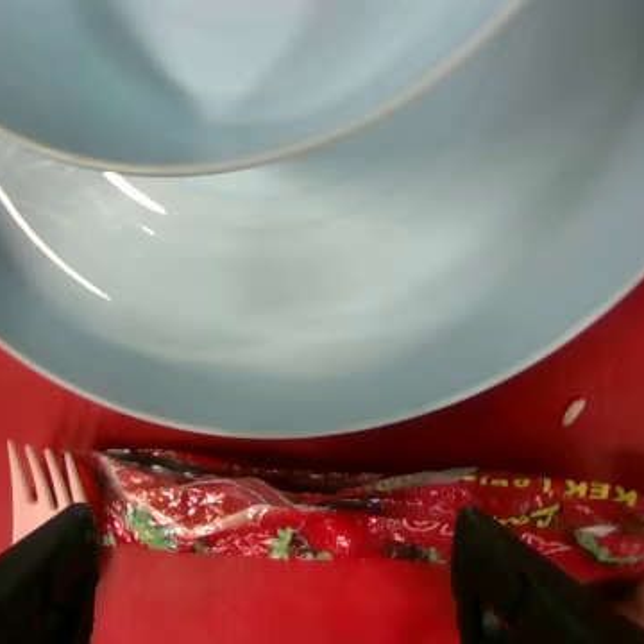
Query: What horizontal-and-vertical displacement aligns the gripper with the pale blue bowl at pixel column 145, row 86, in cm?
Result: left: 2.9 / up: 6.5
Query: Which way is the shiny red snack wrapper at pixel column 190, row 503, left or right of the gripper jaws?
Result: left
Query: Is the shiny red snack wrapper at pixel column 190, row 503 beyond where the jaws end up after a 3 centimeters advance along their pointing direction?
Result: Yep.
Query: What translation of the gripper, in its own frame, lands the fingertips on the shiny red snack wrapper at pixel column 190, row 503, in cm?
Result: left: 2.1 / down: 3.2 / forward: 4.2
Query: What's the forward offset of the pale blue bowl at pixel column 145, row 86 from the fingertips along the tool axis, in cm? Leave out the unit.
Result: 6.8
